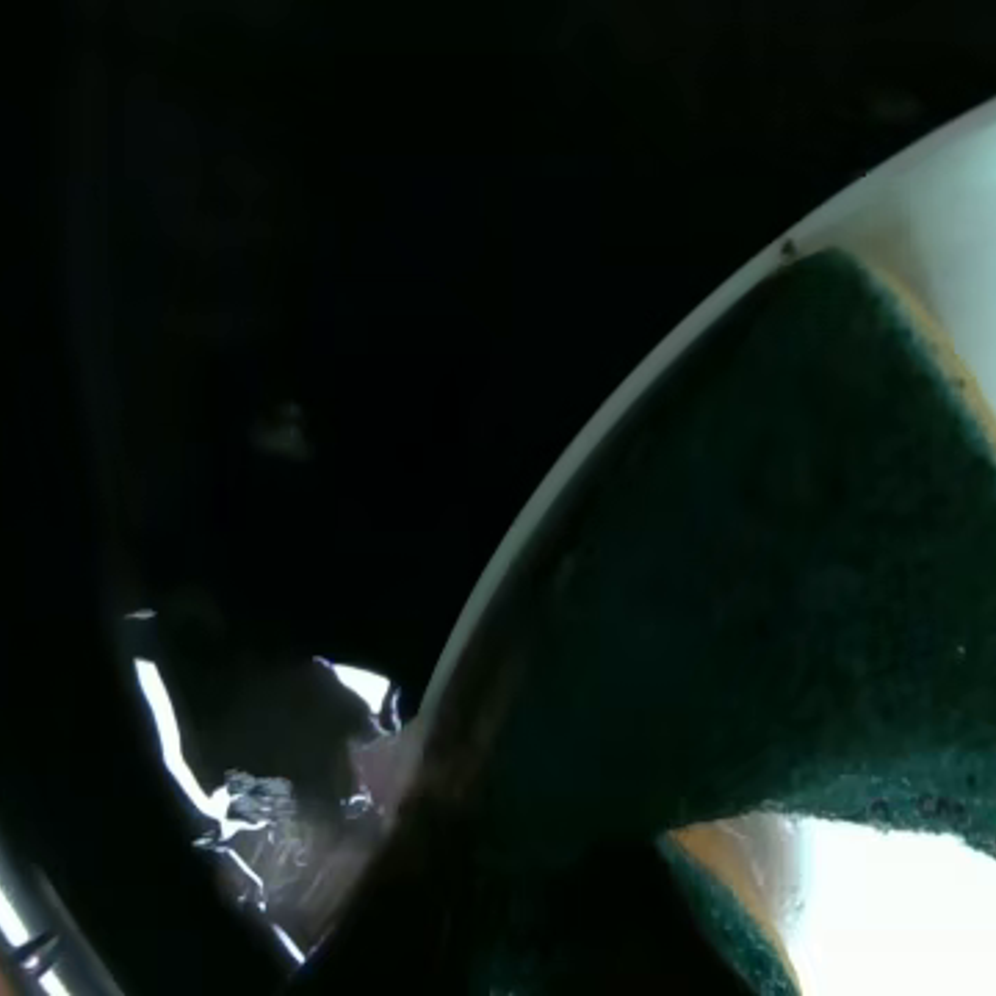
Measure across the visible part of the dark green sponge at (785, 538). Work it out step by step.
Real size: about 5.6 cm
Edge pixels: (780, 809), (791, 264)
Size in pixels = sqrt((791 - 780)^2 + (809 - 264)^2) = 545 px
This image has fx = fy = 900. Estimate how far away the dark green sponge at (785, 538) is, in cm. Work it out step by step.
Depth = focal length * real size / size in pixels = 900 * 5.6 / 545 = 9.2 cm
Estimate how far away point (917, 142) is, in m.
0.087
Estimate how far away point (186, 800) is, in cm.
10.6
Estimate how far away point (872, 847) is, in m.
0.114
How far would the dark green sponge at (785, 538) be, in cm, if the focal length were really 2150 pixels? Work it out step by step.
Depth = focal length * real size / size in pixels = 2150 * 5.6 / 545 = 22.1 cm
